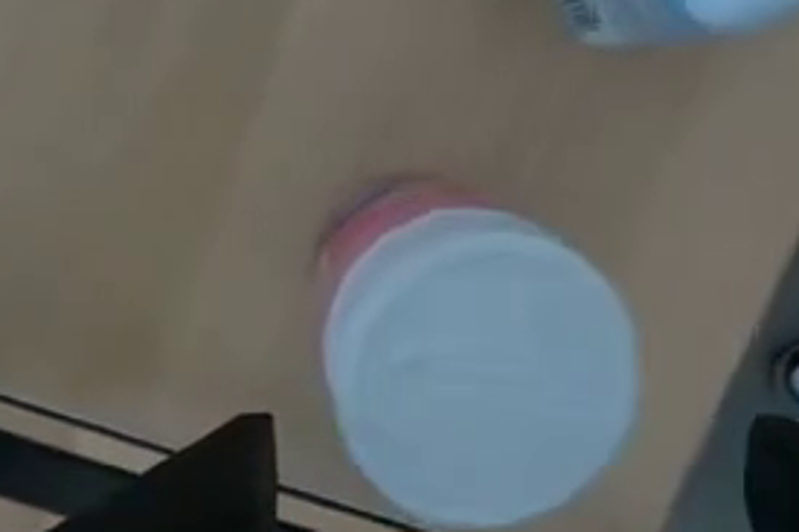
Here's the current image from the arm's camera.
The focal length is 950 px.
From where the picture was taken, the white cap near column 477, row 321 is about 11.5 cm away.
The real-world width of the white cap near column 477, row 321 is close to 3.9 cm.
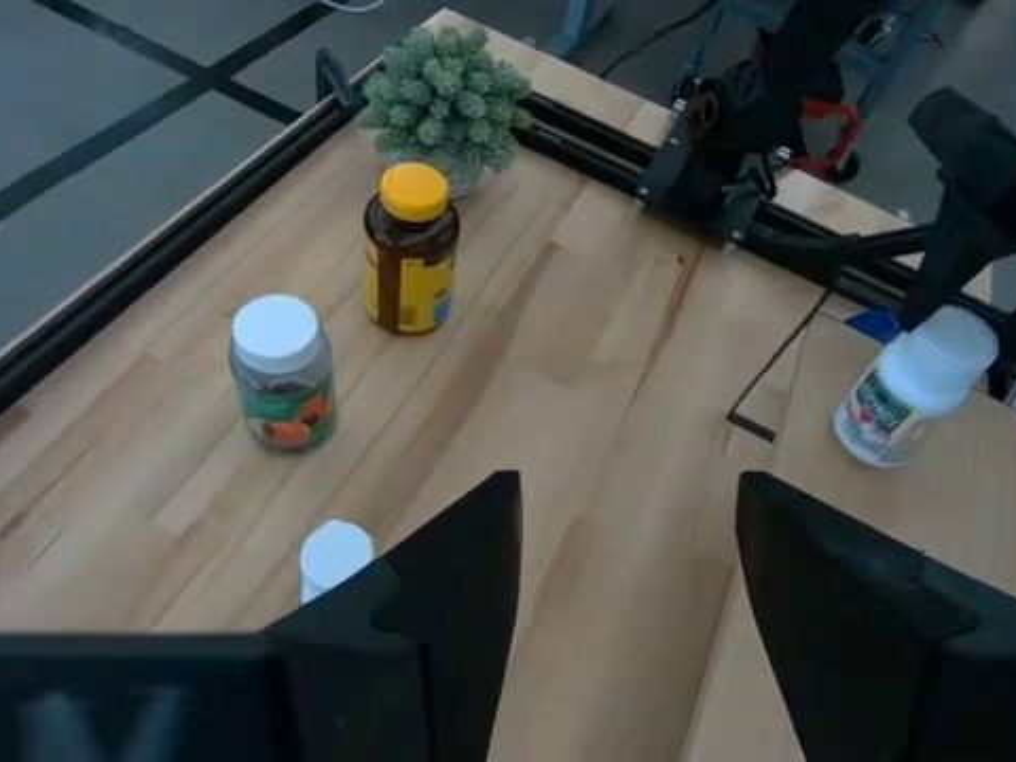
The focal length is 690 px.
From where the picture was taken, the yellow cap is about 49.3 cm away.
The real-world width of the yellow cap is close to 4.7 cm.
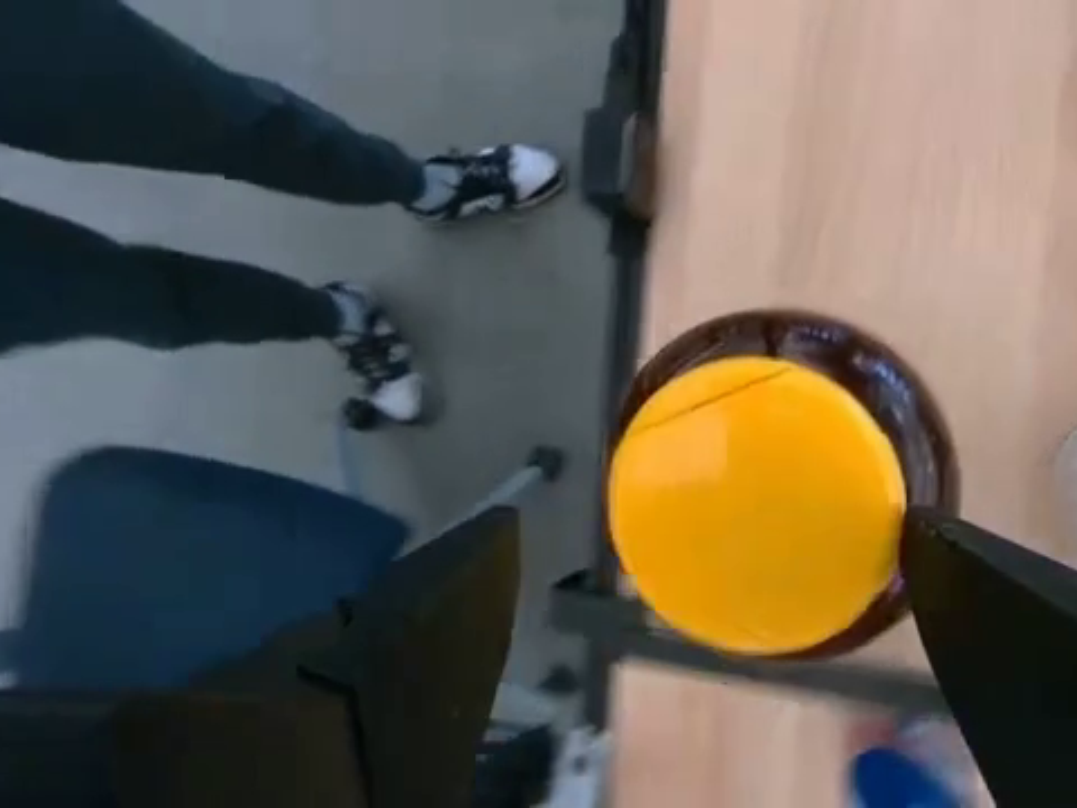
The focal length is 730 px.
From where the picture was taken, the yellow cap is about 11.0 cm away.
